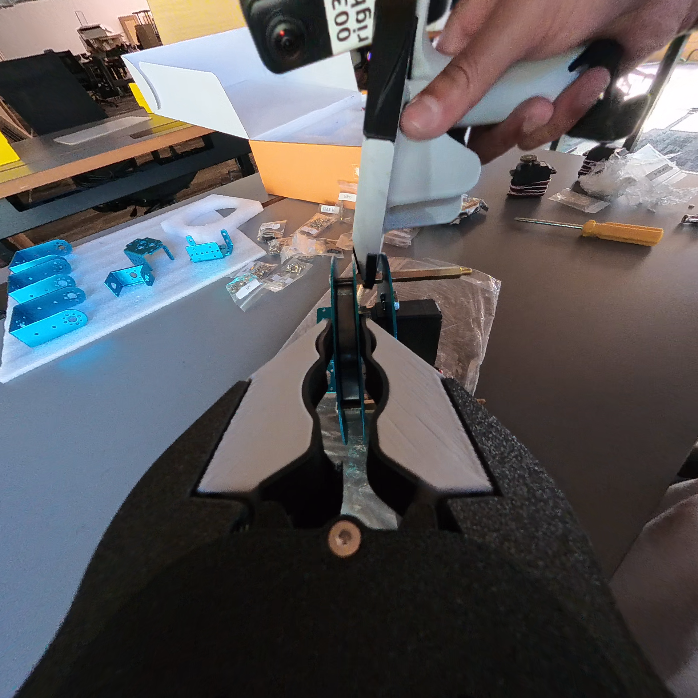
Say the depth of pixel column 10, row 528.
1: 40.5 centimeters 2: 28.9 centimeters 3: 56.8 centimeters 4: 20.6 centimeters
4: 20.6 centimeters
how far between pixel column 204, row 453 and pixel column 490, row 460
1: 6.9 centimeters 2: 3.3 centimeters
1: 6.9 centimeters
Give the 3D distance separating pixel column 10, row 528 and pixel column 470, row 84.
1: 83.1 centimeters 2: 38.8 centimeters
2: 38.8 centimeters
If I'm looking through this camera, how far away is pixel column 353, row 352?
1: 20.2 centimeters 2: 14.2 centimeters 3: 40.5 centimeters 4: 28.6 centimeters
2: 14.2 centimeters
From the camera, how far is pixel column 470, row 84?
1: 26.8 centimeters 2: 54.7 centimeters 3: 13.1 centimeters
3: 13.1 centimeters
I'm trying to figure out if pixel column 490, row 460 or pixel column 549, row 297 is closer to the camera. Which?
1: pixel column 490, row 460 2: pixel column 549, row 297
1: pixel column 490, row 460
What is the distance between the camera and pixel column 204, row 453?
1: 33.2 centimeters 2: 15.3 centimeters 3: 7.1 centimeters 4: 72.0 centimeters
3: 7.1 centimeters
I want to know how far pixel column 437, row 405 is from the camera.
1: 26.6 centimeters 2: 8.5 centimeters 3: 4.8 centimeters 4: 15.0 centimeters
2: 8.5 centimeters
